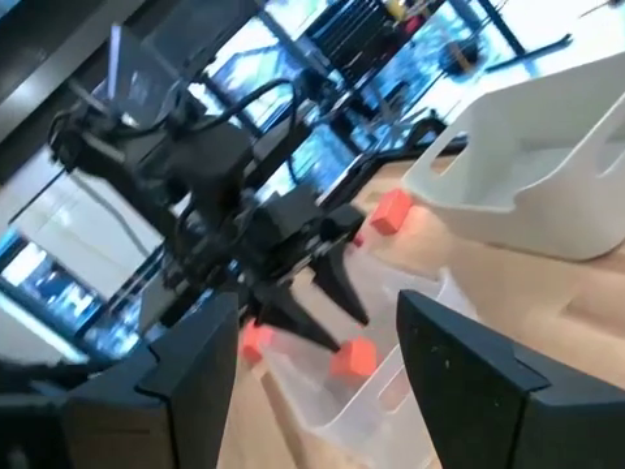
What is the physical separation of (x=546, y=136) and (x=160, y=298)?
1010mm

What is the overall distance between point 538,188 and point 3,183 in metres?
3.655

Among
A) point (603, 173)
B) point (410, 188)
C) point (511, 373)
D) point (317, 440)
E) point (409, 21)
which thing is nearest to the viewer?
point (511, 373)

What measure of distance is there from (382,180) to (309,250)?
0.405m

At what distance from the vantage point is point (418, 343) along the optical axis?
0.307 feet

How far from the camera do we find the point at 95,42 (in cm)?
289.6

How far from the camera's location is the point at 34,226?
10.125 ft

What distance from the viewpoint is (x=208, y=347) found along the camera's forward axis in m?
0.076

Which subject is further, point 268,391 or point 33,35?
point 33,35

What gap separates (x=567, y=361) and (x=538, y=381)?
0.252 m

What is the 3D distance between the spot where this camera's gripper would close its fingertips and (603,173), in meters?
0.266

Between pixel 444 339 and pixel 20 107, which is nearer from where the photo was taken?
pixel 444 339

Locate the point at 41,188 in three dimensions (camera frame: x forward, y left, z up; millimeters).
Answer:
(3058, 2067, 352)

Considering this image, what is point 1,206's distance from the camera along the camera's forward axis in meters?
3.003

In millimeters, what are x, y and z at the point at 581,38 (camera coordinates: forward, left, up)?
(2716, -1652, 1210)

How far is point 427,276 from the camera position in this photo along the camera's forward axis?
0.444m

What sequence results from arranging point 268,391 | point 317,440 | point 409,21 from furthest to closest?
point 409,21 → point 268,391 → point 317,440

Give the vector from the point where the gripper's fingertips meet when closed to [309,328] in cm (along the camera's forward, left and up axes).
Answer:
(24.4, 0.6, -6.0)

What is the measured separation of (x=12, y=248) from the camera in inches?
120.33

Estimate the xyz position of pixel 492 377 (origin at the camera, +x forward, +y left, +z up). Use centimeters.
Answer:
(6.8, -2.8, -2.2)

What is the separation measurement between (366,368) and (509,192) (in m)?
0.234

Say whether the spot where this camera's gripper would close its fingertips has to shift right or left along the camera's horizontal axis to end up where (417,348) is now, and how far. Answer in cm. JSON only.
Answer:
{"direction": "right", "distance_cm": 2.0}

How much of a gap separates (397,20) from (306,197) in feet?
9.212

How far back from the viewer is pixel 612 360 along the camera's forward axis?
25.6 cm

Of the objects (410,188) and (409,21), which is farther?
(409,21)

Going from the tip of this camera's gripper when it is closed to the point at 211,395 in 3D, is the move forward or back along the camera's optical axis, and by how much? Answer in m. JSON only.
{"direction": "back", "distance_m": 0.032}

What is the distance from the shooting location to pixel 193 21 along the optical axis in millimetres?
2970
